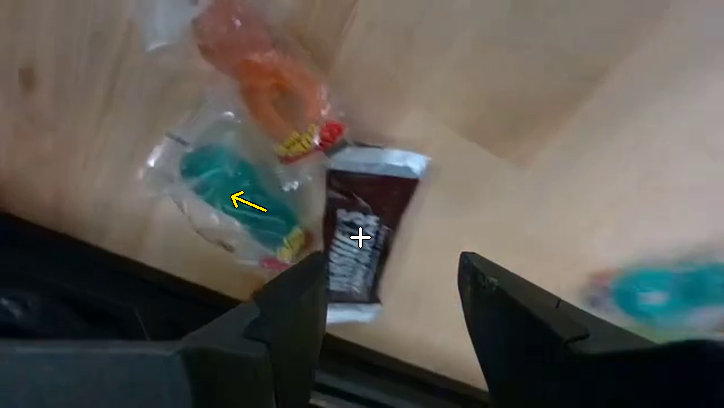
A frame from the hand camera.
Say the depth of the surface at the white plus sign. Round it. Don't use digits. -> Thirteen centimetres.
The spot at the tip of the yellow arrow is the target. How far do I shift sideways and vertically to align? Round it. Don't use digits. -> Left: five centimetres, up: two centimetres.
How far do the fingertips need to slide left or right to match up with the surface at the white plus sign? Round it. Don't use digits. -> Left: one centimetre.
